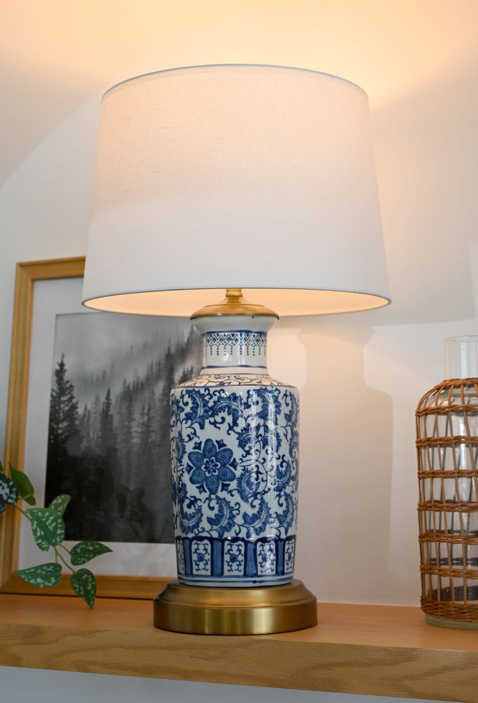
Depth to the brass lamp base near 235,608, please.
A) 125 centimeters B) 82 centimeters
A) 125 centimeters

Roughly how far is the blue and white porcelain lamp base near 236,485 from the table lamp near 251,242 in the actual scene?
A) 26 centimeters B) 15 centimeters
A) 26 centimeters

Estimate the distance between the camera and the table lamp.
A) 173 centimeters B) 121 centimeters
B) 121 centimeters

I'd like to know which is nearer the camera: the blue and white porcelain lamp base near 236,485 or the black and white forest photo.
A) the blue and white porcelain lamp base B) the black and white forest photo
A) the blue and white porcelain lamp base

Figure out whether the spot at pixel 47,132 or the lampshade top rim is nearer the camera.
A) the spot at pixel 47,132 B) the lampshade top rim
B) the lampshade top rim

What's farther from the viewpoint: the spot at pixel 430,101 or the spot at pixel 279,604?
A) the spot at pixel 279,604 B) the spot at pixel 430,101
B) the spot at pixel 430,101

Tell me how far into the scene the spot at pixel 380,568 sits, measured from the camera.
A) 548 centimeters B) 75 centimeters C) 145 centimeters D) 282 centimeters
C) 145 centimeters

